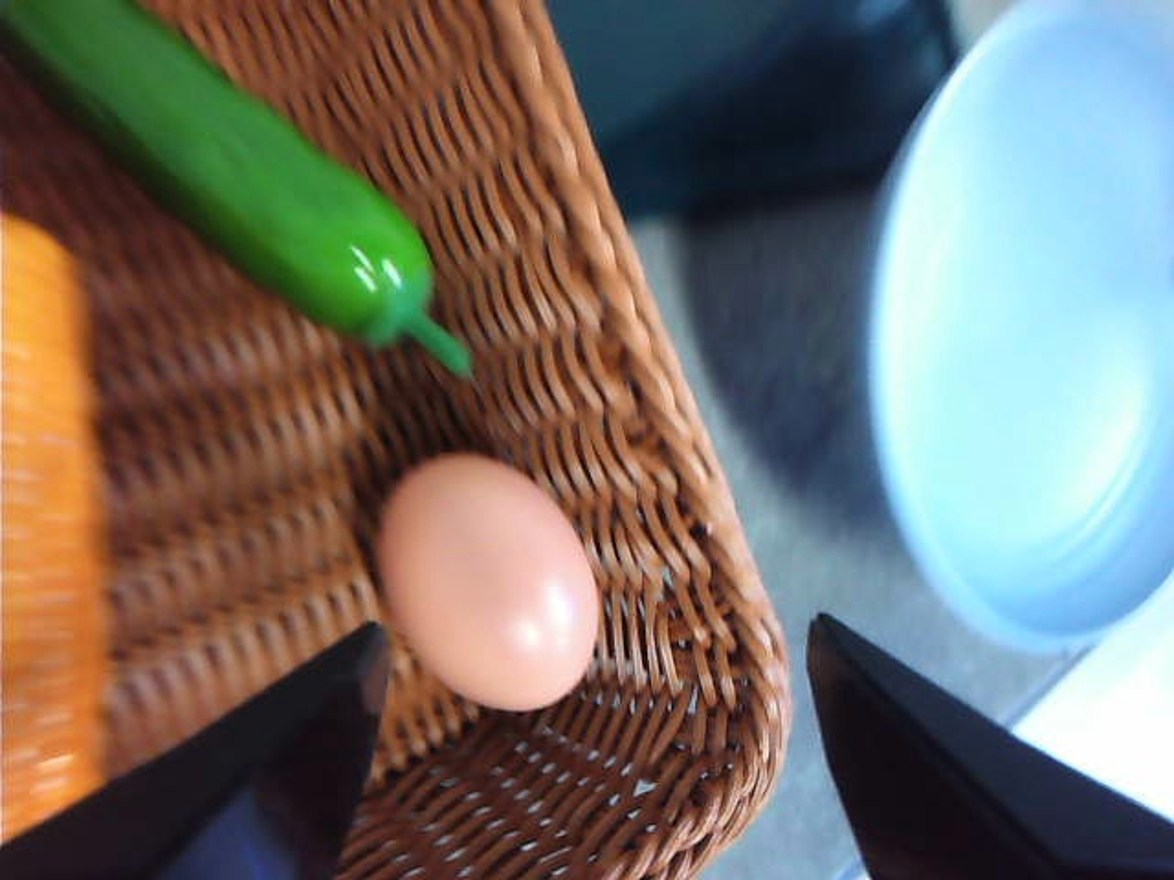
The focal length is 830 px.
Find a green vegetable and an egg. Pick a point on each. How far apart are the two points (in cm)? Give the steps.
Green vegetable: pixel (237, 176), depth ≈ 17.0 cm
Egg: pixel (485, 582), depth ≈ 17.6 cm
Offset across the image ≈ 9.7 cm
Depth offset = 17.6 − 17.0 = 0.6 cm
Straight-line distance = √(offset across the image² + depth offset²) = √(9.7² + 0.6²) = 9.7 cm
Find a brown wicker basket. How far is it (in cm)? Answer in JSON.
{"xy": [626, 387], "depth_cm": 19.3}
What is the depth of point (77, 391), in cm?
14.4
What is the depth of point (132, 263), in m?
0.184
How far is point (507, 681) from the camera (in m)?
0.176
